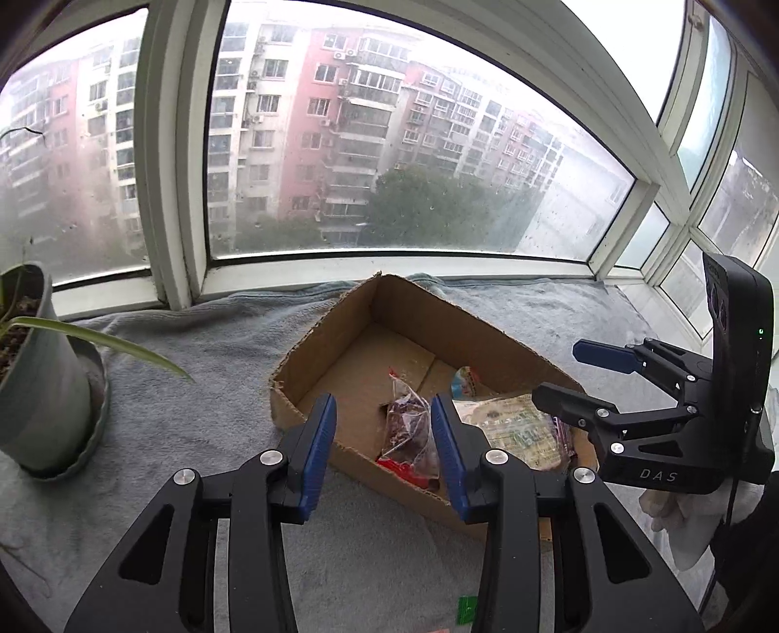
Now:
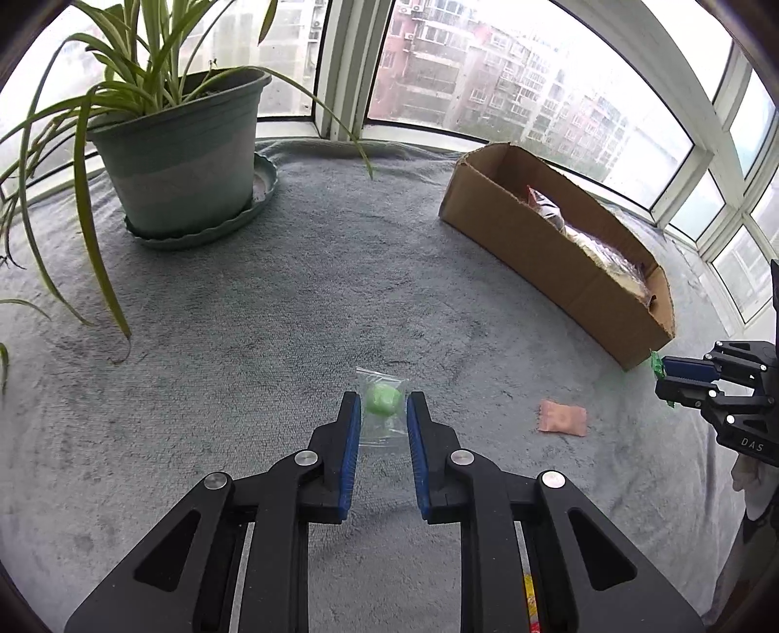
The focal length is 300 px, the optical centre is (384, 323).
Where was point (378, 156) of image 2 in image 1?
[220, 319]
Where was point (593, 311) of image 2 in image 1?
[469, 529]
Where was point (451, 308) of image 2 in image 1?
hidden
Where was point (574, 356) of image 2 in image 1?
[442, 575]
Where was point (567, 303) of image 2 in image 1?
[436, 519]
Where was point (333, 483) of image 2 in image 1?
on the gripper
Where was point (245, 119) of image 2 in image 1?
[36, 383]
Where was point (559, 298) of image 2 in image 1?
[425, 514]
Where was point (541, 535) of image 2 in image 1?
on the gripper
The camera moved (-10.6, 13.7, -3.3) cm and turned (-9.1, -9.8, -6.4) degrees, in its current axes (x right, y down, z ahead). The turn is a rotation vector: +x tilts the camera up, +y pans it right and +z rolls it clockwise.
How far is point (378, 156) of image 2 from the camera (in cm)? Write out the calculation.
Same point in image 1: (220, 319)
Lens distortion: too large to triangulate
Depth by eye: about 31.9 cm
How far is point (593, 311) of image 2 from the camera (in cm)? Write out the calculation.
Same point in image 1: (469, 529)
Lens distortion: too large to triangulate
Depth by eye: about 21.3 cm
